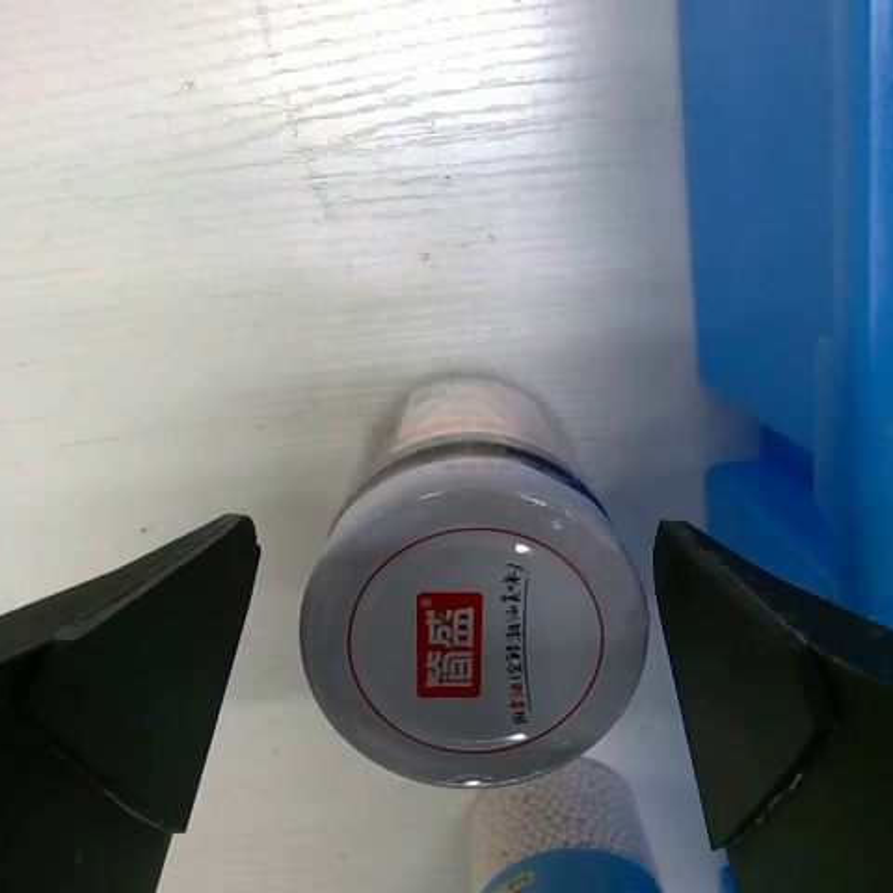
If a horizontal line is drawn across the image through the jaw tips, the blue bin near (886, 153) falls above it.
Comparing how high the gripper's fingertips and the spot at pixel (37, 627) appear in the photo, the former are higher.
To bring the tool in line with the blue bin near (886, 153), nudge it right.
